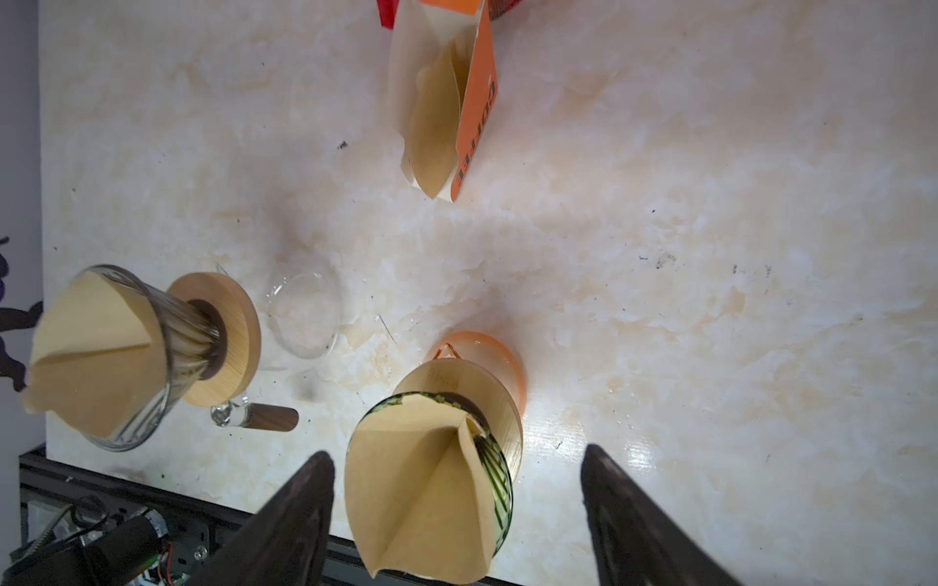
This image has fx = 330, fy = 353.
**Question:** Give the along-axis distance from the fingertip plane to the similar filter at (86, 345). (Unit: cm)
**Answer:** 12.2 cm

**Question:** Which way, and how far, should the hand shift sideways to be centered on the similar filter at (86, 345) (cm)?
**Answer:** 25.1 cm to the left

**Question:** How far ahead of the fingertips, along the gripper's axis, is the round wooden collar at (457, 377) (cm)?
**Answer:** 11.3 cm

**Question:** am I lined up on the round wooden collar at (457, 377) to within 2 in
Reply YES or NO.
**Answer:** NO

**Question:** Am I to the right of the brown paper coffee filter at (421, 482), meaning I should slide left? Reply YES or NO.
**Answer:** YES

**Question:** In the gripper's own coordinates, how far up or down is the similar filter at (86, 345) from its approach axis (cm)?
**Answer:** 5.3 cm down

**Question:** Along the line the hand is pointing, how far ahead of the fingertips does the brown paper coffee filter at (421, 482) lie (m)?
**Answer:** 0.076 m

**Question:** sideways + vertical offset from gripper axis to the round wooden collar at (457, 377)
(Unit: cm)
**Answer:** 0.3 cm to the right, 7.3 cm down

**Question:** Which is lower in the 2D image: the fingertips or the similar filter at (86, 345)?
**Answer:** the fingertips

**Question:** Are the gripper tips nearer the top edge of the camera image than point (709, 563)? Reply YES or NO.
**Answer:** YES

